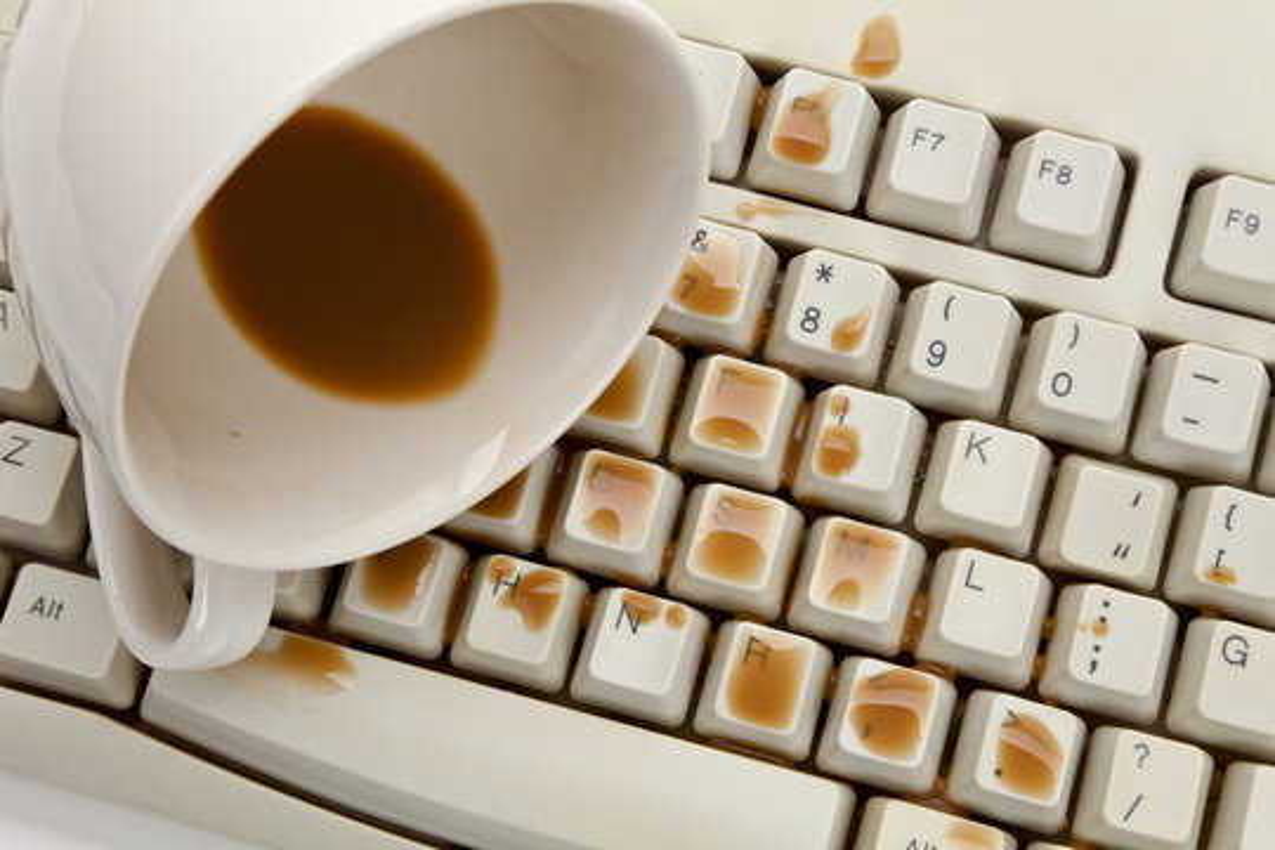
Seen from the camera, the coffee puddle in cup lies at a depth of 0.343 m.
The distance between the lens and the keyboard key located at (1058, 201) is 0.369 m.
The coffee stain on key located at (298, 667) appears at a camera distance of 0.366 m.
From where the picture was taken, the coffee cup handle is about 0.358 m away.
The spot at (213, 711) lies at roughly 0.364 m from the camera.
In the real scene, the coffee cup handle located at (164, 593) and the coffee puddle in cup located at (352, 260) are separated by 0.056 m, point to point.
